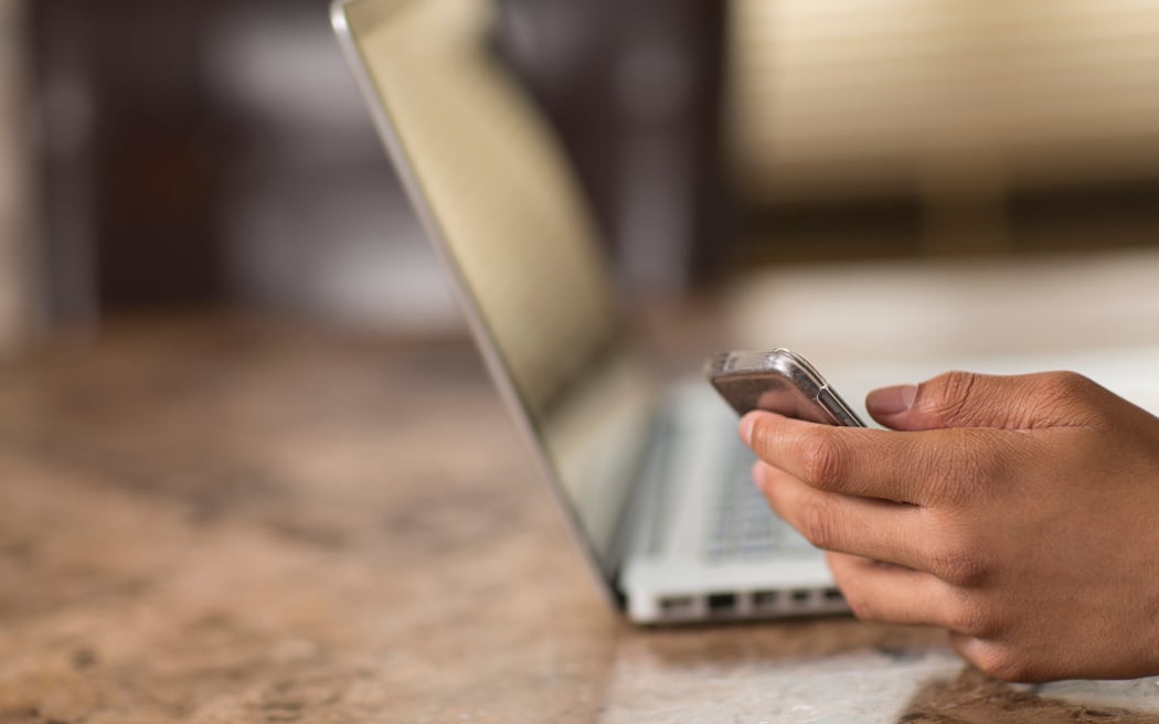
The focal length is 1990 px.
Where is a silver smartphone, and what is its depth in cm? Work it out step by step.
Pixel: (778, 387)
Edge pixels: (705, 364), (864, 424)
Apparent span = √((864 - 705)² + (424 - 364)²) = 170 px
True span ≈ 6.2 cm
Depth = focal length × true span / apparent span = 1990 × 6.2 / 170 = 72.6 cm
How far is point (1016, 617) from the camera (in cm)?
71.9
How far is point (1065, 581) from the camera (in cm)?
70.6
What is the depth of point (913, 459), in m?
0.71
